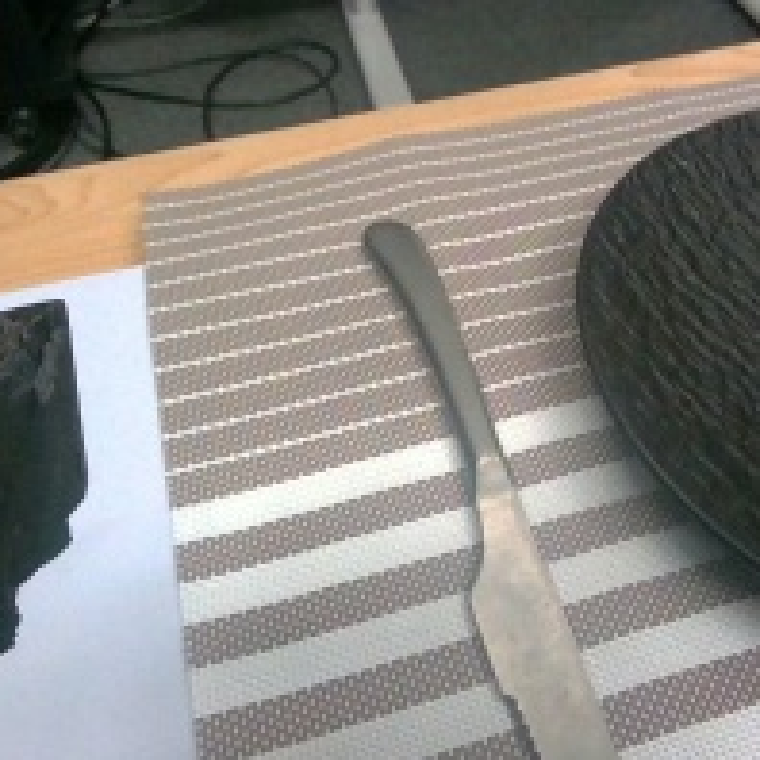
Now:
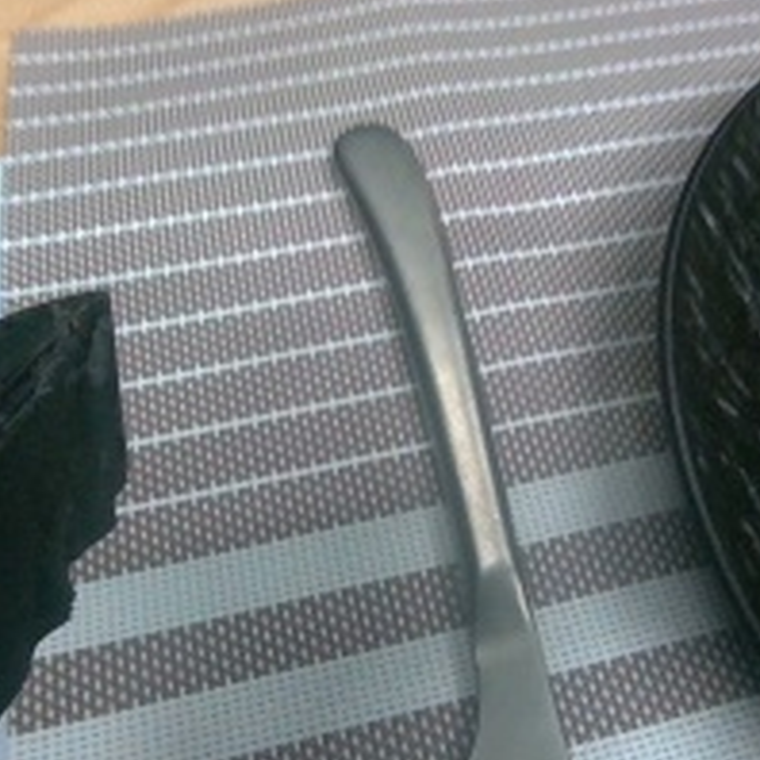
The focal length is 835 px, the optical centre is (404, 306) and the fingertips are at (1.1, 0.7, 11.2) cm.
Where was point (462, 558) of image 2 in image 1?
[467, 463]
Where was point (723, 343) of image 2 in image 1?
[622, 312]
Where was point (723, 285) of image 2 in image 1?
[620, 282]
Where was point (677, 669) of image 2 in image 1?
[615, 515]
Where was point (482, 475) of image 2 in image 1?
[476, 411]
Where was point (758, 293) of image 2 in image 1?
[644, 285]
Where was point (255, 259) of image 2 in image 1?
[316, 307]
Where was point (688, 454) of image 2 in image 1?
[611, 394]
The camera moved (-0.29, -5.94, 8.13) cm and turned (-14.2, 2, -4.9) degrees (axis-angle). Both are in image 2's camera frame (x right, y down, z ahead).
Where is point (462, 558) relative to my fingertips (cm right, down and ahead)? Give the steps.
In image 1: (467, 463)
Lens distortion: small
Corrected for the turn = (467, 463) rotated by (14.2, -2, 4.9) degrees = (432, 258)
Parallax in y = 258 - 558 = -300 px
Pixels from centre = 258 - 306 = -48 px
Depth = (focal length · move down - pixels from centre · move ahead) / parallax = (835 · (-5.94) - (-48) · 8.13) / (-300) = (-4959.9 - (-390.24)) / (-300) = -4569.66 / (-300) = 15.2 cm
Right of the camera = (x - centre x) · depth / focal length = (462 - 404) · 15.2 / 835 = 1.1 cm
Down from the camera = (y - centre y) · depth / focal length = (558 - 306) · 15.2 / 835 = 4.6 cm
From the fingertips = (right, down, depth) - fingertips = (1.1, 4.6, 15.2) - (1.1, 0.7, 11.2) = (0.0, 3.9, 4.0) cm
Would the fingertips close on that exact spot? no
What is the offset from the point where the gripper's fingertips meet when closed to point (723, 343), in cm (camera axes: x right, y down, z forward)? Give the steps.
In image 1: (622, 312)
Lens distortion: small
Corrected for the turn = (622, 312) rotated by (14.2, -2, 4.9) degrees = (604, 120)
Parallax in y = 120 - 343 = -223 px
Pixels from centre = 120 - 306 = -186 px
Depth = (focal length · move down - pixels from centre · move ahead) / parallax = (835 · (-5.94) - (-186) · 8.13) / (-223) = (-4959.9 - (-1512.18)) / (-223) = -3447.72 / (-223) = 15.5 cm
Right of the camera = (x - centre x) · depth / focal length = (723 - 404) · 15.5 / 835 = 5.9 cm
Down from the camera = (y - centre y) · depth / focal length = (343 - 306) · 15.5 / 835 = 0.7 cm
From the fingertips = (right, down, depth) - fingertips = (5.9, 0.7, 15.5) - (1.1, 0.7, 11.2) = (4.8, 0.0, 4.3) cm
Would the fingertips close on that exact spot? no
